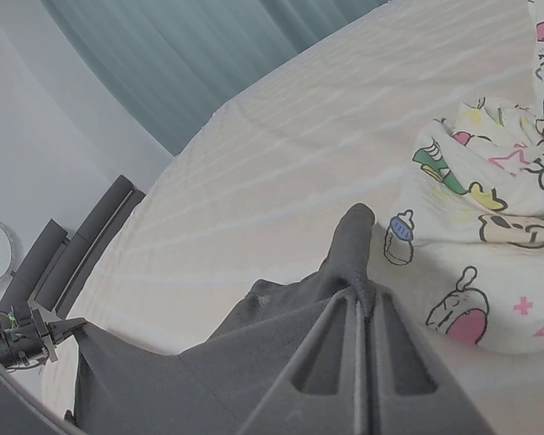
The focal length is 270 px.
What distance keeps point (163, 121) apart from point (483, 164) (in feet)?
8.277

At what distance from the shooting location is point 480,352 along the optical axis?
0.326 ft

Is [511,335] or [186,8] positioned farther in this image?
[186,8]

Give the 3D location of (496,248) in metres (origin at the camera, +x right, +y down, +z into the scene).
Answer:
(0.093, 0.019, 0.091)

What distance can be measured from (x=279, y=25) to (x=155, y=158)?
5.757ft

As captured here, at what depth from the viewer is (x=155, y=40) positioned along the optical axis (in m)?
1.613

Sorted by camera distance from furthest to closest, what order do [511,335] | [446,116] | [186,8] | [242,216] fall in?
1. [186,8]
2. [242,216]
3. [446,116]
4. [511,335]

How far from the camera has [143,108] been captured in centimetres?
221.8

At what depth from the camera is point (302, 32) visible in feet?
3.953

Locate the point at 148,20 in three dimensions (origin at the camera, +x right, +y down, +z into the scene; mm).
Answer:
(-913, -1205, 1495)

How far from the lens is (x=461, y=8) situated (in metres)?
0.290

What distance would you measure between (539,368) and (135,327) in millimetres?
474

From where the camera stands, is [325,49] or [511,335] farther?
[325,49]

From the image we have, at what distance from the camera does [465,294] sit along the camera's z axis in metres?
0.103

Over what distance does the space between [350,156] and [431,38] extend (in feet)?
0.830

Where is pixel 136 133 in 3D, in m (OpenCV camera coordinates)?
(-1.267, -0.687, 2.388)

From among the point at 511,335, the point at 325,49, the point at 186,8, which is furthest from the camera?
the point at 186,8

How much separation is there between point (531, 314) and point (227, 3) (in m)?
1.689

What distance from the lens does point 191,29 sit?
4.751 feet

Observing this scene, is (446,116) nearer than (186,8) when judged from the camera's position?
Yes

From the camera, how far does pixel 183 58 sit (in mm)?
1656

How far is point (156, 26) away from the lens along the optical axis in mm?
1516

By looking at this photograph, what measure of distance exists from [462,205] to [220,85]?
6.202 ft
